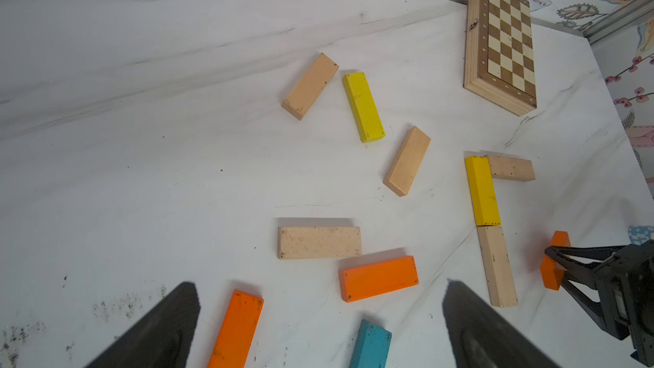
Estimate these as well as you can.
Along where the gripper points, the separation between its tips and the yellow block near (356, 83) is 0.286 m.
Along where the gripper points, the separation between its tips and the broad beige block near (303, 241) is 0.138 m.
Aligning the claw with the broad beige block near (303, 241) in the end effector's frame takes 0.019 m left and 0.113 m down.
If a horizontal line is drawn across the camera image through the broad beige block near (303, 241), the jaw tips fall below it.
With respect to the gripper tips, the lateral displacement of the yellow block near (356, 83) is 0.044 m right.
